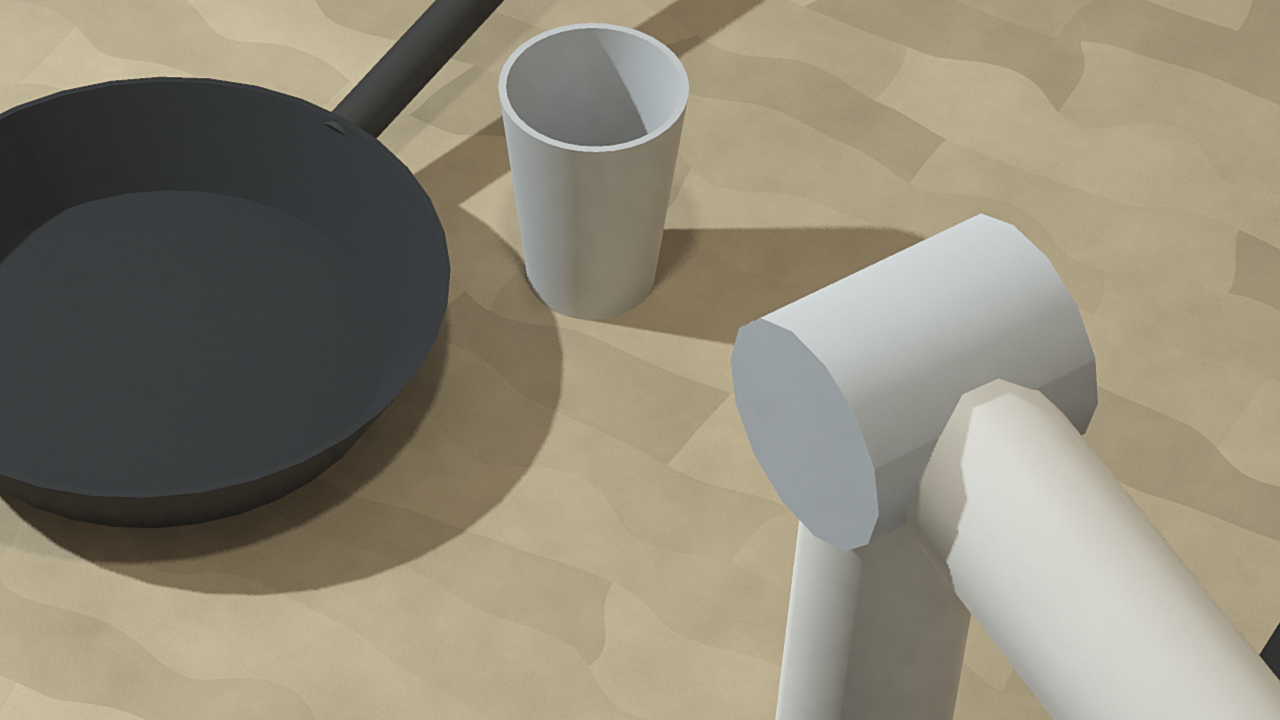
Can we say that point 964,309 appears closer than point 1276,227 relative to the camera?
Yes

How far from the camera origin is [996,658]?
1578 millimetres

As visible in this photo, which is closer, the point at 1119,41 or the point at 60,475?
the point at 60,475

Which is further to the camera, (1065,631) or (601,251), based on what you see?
(601,251)

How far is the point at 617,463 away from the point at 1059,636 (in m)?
0.539

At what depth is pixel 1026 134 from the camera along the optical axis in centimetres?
178.4

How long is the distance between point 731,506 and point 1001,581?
1.646 feet

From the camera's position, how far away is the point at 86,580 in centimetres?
159.6

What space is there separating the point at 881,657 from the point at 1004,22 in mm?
654

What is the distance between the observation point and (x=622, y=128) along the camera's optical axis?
1.695 meters

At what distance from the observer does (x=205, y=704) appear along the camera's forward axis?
1.554 meters

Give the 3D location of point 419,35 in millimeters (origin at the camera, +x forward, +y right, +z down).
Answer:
(1739, -94, -138)

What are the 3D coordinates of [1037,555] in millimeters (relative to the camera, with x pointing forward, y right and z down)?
(1126, 110, 54)

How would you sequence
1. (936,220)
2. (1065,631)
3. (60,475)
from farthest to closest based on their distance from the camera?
1. (936,220)
2. (60,475)
3. (1065,631)

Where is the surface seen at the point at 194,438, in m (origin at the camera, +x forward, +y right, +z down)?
(1.644, -0.180, 0.032)

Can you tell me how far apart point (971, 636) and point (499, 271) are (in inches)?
10.72

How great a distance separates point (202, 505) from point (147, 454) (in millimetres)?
58

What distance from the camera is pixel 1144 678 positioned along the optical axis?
110.8 cm

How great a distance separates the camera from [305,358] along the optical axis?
167.6 cm

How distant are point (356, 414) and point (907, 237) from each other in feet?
0.835

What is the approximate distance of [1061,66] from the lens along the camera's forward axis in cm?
181.5

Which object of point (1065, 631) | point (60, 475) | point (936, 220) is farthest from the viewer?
point (936, 220)

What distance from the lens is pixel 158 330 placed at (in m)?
1.685
